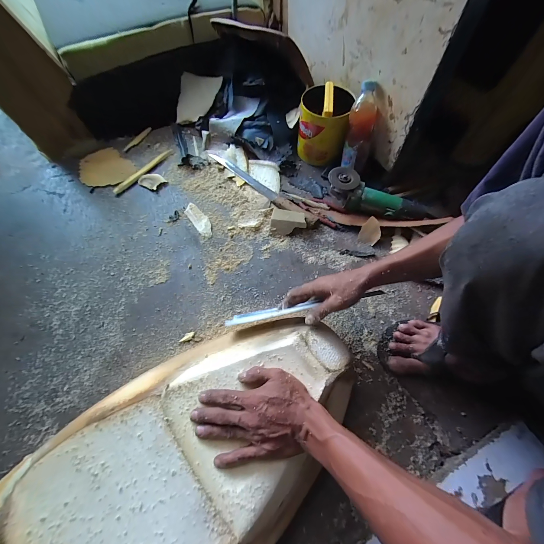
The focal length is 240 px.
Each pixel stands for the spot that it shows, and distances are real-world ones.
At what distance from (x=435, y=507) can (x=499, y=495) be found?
0.366m

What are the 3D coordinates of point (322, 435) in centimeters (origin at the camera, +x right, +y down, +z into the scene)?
(6.1, 19.9, 29.2)

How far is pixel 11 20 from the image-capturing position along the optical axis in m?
0.591

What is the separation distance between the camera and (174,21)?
729 mm

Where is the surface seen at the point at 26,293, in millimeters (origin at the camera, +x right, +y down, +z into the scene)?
(-610, 54, 596)

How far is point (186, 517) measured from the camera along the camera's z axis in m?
0.317

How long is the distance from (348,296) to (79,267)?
26.19 inches

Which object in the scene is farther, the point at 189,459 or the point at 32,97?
the point at 32,97

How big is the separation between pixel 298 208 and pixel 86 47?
73.6 centimetres

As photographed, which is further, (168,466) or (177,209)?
(177,209)

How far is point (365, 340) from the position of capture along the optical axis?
53.1 centimetres

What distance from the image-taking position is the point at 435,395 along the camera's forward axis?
48.0cm

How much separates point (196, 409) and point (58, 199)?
763 millimetres

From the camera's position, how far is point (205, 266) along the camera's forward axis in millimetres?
617

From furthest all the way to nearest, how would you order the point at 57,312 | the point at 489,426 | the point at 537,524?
the point at 57,312, the point at 489,426, the point at 537,524

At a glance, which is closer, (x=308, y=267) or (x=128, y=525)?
(x=128, y=525)

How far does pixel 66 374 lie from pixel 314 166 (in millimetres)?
837

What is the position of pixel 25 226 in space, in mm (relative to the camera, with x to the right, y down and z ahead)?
(-691, -128, 673)

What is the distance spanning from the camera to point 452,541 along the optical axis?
0.595ft

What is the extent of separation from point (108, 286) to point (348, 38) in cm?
86.3

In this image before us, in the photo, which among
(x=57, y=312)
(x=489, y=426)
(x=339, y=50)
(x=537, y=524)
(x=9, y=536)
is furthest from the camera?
(x=339, y=50)

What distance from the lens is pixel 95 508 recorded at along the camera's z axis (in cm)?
31.2

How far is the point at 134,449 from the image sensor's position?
0.343 m
